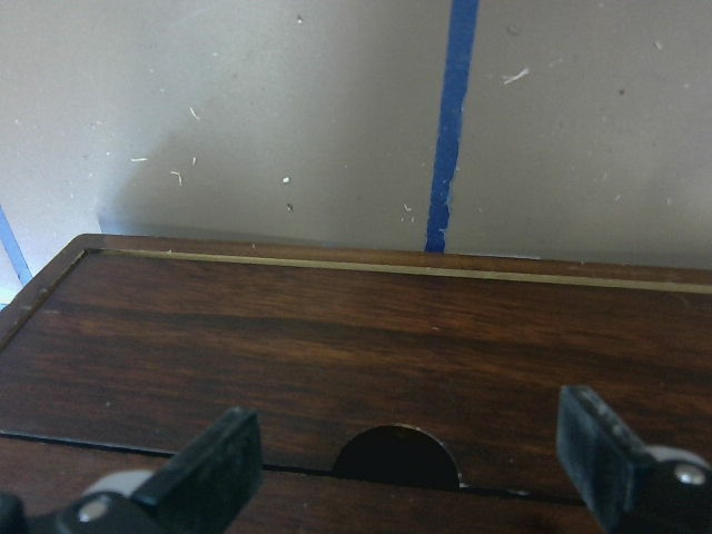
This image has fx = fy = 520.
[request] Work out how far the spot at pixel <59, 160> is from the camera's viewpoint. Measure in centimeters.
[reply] 25 centimeters
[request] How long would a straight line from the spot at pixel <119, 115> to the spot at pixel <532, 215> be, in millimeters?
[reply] 187 millimeters
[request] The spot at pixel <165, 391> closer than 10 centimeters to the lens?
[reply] no
